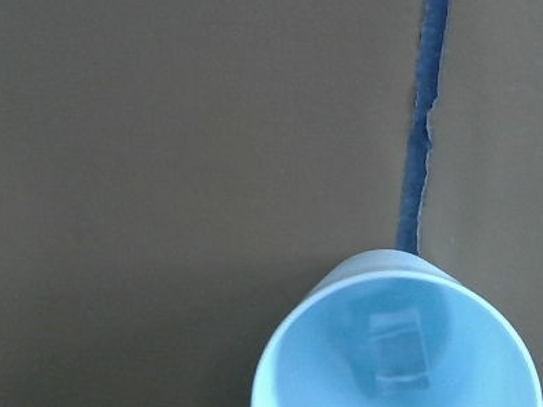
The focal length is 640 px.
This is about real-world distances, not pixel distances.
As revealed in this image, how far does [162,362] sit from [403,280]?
0.336 ft

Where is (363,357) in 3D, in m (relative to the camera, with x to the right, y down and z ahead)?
(0.035, 0.059, 0.244)

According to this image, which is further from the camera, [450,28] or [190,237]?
[190,237]

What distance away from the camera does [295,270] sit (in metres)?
0.252

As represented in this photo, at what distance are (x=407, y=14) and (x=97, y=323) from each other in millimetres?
172

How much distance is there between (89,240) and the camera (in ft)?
0.860

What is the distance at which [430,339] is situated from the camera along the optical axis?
24.0 centimetres

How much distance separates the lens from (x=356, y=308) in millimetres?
244

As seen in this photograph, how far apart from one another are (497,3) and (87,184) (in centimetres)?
17.2

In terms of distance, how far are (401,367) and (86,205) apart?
13.8 cm

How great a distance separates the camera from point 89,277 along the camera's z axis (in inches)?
10.40

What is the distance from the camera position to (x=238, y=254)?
255 mm

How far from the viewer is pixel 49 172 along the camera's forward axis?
0.855 feet

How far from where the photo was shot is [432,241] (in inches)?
9.60

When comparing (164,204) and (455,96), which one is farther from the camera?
(164,204)

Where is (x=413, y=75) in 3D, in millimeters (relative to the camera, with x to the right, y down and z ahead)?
(53, -48, 237)

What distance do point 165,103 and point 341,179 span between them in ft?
0.243

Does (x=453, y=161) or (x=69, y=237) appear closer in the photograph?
(x=453, y=161)

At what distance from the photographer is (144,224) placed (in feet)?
0.847

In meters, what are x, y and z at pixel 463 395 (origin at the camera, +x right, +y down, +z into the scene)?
(0.065, 0.065, 0.216)
